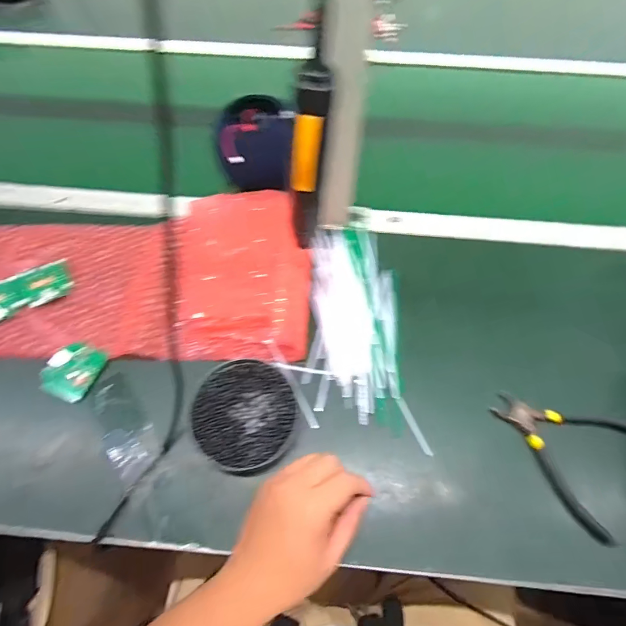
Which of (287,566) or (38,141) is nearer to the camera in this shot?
(287,566)

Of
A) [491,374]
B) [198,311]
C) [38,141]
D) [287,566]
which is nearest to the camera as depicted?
[287,566]

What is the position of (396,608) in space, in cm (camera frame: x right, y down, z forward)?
(11.1, 39.1, 51.8)

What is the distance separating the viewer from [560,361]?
0.48 metres

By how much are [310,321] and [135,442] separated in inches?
9.13

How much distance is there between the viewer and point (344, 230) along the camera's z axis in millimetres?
540

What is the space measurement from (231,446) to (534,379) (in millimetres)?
379

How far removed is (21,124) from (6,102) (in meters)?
0.06

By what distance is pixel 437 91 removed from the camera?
32.47 inches

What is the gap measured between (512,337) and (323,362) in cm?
25.6

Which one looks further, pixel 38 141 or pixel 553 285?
pixel 38 141

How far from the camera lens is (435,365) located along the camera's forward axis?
53.6 centimetres

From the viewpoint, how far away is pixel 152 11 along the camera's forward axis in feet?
3.96

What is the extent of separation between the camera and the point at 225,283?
46.6cm

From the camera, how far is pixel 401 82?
82.1cm

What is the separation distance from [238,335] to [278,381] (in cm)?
7.1

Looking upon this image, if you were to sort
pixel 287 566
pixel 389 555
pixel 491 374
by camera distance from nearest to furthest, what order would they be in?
pixel 287 566 < pixel 389 555 < pixel 491 374

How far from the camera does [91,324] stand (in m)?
0.47

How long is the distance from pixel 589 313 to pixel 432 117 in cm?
58.9

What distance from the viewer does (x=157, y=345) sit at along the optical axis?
443 mm

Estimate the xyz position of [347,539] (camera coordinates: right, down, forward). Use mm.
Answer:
(29, 196, 339)

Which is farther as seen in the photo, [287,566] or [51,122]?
[51,122]

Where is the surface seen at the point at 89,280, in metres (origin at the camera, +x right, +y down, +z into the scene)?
(-0.284, -0.042, 0.496)
